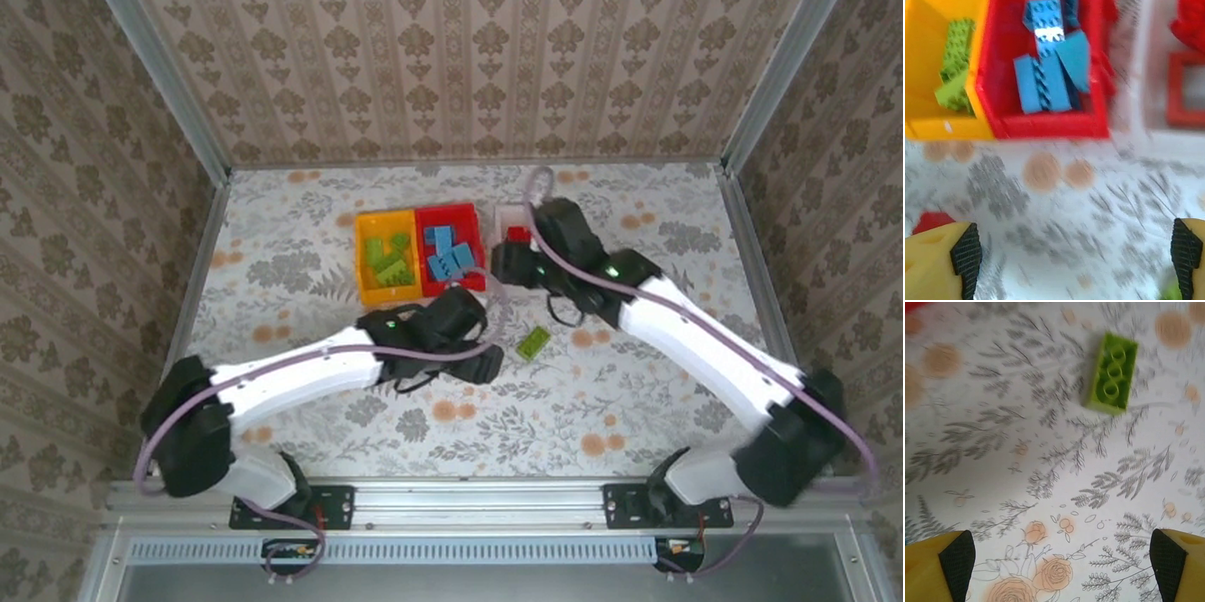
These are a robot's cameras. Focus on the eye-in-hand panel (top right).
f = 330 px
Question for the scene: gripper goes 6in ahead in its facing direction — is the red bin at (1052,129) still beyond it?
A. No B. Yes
B

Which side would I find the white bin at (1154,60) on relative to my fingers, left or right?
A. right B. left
A

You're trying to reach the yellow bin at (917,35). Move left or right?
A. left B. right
A

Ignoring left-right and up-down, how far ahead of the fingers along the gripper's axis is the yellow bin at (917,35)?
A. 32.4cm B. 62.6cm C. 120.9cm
A

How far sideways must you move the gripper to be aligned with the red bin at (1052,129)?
left: 1.7cm

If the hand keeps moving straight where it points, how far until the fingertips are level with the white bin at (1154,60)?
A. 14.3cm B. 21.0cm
B

